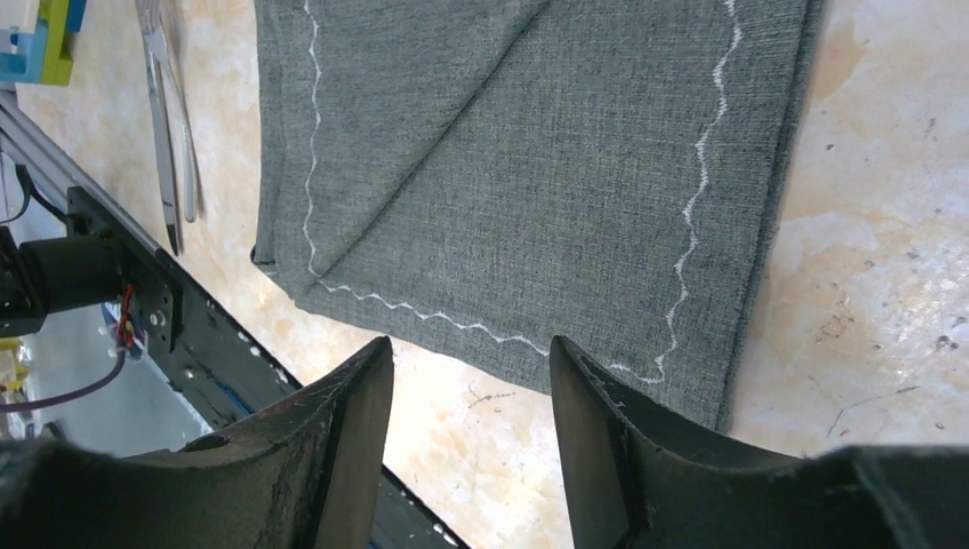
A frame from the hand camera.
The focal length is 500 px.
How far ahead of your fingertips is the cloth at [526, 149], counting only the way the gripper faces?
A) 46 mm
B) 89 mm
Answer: B
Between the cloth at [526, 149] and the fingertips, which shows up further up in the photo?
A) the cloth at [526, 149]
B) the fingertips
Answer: A
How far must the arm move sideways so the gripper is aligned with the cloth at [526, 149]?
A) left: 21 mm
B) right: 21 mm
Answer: B
